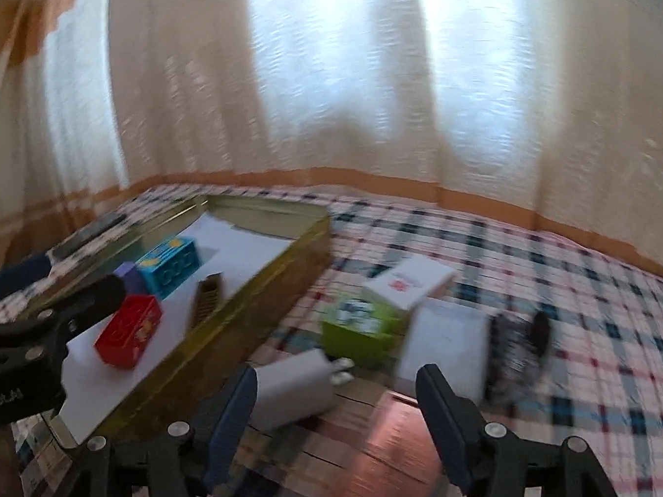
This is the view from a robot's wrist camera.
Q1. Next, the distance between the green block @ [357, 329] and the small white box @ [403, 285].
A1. 64 millimeters

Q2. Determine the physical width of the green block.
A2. 46 millimeters

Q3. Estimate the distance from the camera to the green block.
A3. 182 millimeters

